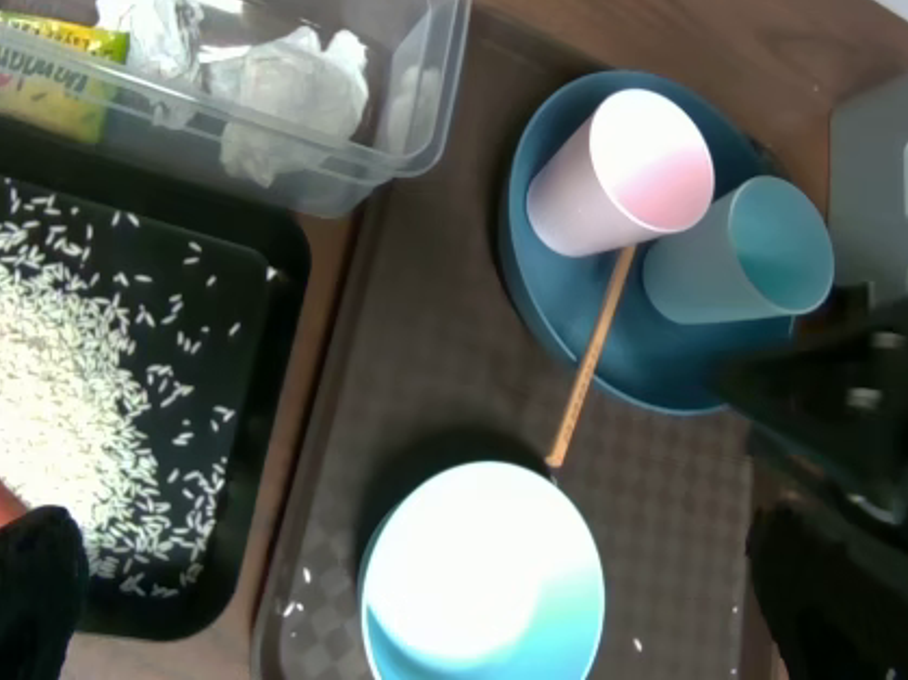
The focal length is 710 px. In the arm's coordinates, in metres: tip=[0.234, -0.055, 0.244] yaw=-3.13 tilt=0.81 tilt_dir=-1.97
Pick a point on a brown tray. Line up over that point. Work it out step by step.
Brown tray: at (443, 373)
Where the gripper would land: (192, 497)
Offset right in the picture ~ 0.125 m
Offset up in the picture ~ 0.065 m
Picture right, in the arm's axes = (cos(yaw), sin(yaw)) = (cos(-3.13), sin(-3.13)) = (-1.000, -0.012)
Picture up, in the arm's axes = (-sin(yaw), cos(yaw)) = (0.012, -1.000)
Move = offset right * picture right + offset up * picture up = 0.125 * (-1.000, -0.012) + 0.065 * (0.012, -1.000) = (-0.124, -0.067) m
Target = tip + move = (0.234, -0.055) + (-0.124, -0.067) = (0.110, -0.122) m
Distance to move = sqrt((-0.124)**2 + (-0.067)**2) = 0.141 m
Already lined up (within 0.02 m)? 0.141 >= 0.02, so no
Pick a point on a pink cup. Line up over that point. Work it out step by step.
Pink cup: at (620, 189)
Where the gripper would land: (192, 497)
Offset right in the picture ~ 0.184 m
Offset up in the picture ~ 0.150 m
Picture right, in the arm's axes = (cos(yaw), sin(yaw)) = (cos(-3.13), sin(-3.13)) = (-1.000, -0.012)
Picture up, in the arm's axes = (-sin(yaw), cos(yaw)) = (0.012, -1.000)
Move = offset right * picture right + offset up * picture up = 0.184 * (-1.000, -0.012) + 0.150 * (0.012, -1.000) = (-0.182, -0.152) m
Target = tip + move = (0.234, -0.055) + (-0.182, -0.152) = (0.052, -0.207) m
Distance to move = sqrt((-0.182)**2 + (-0.152)**2) = 0.237 m
Already lined up (within 0.02 m)? 0.237 >= 0.02, so no
